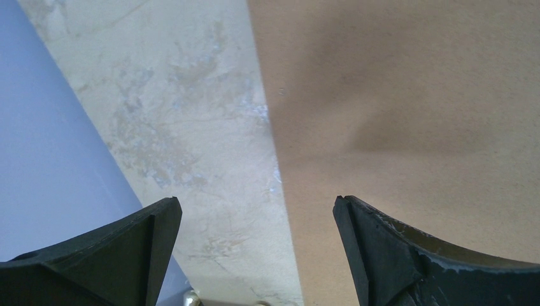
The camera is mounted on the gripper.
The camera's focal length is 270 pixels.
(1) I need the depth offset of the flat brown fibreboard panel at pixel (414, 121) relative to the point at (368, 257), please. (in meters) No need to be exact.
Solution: 0.04 m.
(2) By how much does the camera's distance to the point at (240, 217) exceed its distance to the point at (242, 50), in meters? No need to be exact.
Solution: 0.07 m.
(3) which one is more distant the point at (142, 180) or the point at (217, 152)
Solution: The point at (142, 180).
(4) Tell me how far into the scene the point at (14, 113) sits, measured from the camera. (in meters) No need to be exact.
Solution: 0.28 m.
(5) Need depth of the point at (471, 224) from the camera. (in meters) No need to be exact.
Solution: 0.16 m.
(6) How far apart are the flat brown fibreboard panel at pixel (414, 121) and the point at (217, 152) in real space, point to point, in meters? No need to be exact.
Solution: 0.15 m.
